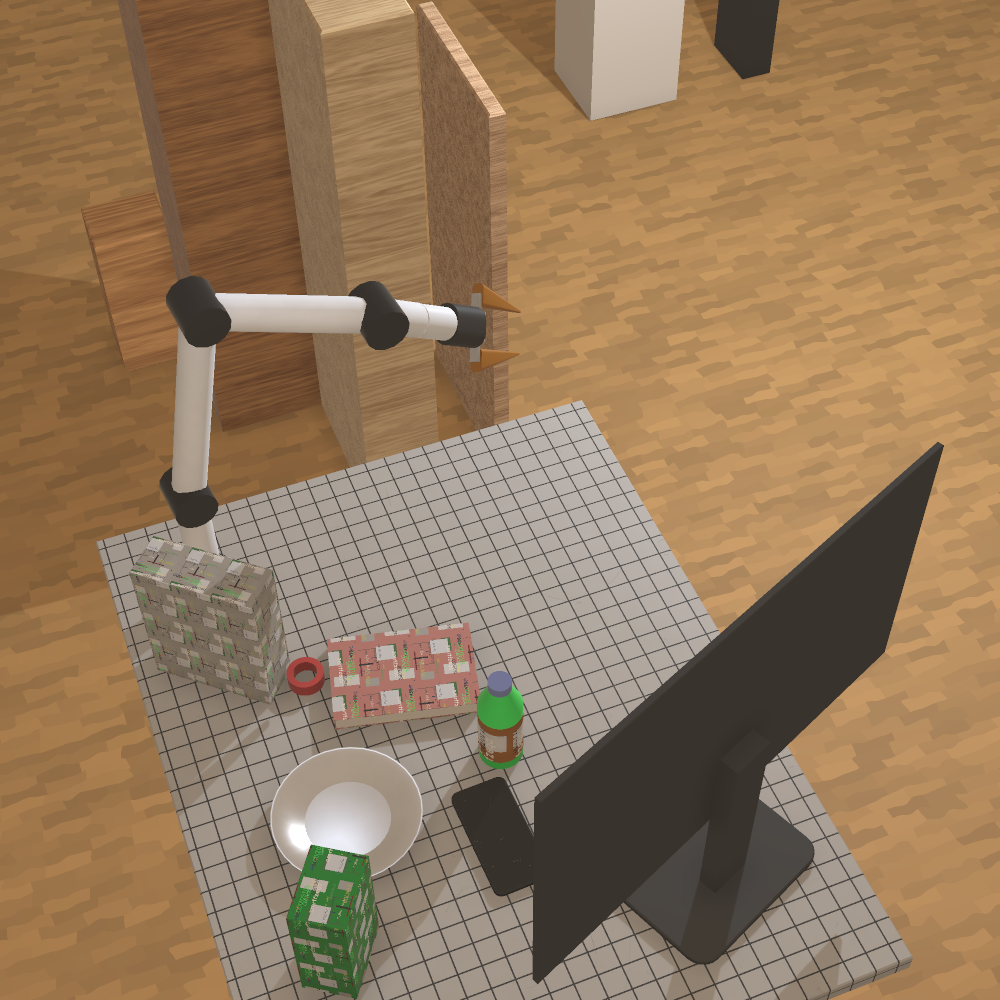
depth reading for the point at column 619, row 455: 3.6 m
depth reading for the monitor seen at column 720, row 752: 1.7 m
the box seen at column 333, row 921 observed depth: 1.7 m
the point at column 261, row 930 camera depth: 1.9 m
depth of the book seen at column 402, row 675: 2.1 m
